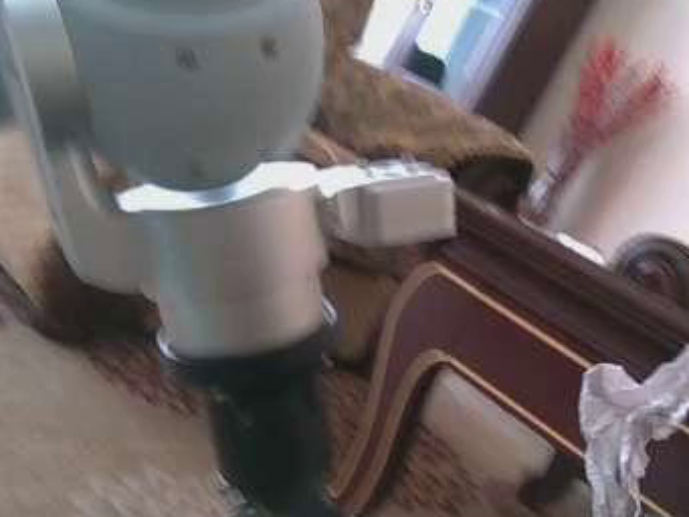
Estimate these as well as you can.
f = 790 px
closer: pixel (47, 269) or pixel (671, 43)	pixel (47, 269)
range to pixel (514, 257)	0.97 meters
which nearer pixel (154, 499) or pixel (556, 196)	pixel (154, 499)
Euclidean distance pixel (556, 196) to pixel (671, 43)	0.74 meters
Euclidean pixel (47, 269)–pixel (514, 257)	0.68 meters
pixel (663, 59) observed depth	3.06 meters
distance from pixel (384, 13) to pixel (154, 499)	2.88 meters
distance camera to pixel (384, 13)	3.48 meters
